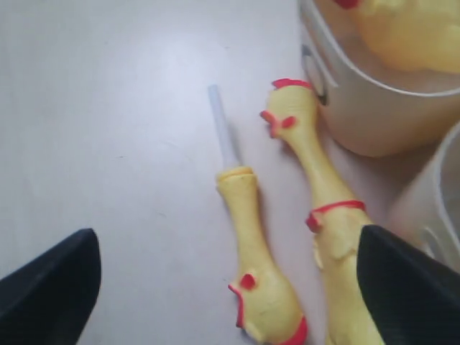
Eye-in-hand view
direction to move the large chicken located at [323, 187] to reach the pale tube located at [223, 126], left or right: left
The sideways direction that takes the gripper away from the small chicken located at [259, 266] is left.
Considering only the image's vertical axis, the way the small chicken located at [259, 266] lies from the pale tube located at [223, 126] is down.
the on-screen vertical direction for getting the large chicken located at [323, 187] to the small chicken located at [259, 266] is down
